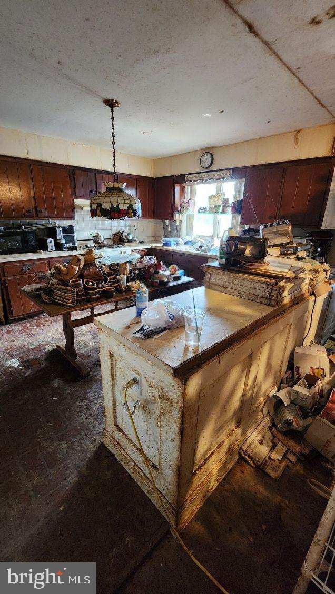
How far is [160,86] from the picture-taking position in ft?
7.27

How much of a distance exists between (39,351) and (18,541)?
77.9 inches

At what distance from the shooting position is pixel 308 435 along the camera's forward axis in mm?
1766

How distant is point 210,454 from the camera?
1.47m

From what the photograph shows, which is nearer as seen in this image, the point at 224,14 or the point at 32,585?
the point at 32,585

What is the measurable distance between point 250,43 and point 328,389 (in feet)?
8.88

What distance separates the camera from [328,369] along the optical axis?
2143 millimetres

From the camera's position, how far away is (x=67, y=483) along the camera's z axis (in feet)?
5.08

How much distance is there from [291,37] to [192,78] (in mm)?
802

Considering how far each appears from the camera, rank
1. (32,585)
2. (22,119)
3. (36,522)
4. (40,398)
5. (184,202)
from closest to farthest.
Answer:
(32,585) → (36,522) → (40,398) → (22,119) → (184,202)

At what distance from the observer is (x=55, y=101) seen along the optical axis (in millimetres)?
2609

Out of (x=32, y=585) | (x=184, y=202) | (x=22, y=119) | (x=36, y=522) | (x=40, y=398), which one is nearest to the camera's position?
(x=32, y=585)

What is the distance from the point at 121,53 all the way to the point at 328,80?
1.76 m

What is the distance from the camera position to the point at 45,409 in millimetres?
2119

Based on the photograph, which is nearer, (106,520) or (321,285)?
(106,520)

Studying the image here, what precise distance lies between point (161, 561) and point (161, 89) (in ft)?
11.5

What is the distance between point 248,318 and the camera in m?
1.50

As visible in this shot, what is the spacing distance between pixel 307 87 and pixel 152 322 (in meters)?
2.63

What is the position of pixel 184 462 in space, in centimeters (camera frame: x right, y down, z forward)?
(9, 86, 124)

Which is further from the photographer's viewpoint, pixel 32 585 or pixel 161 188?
pixel 161 188

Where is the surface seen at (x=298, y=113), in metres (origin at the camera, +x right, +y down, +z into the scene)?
(1.52, -2.13, 2.77)

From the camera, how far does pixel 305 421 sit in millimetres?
1811

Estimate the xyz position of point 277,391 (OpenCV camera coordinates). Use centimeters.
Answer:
(98, 84, 212)
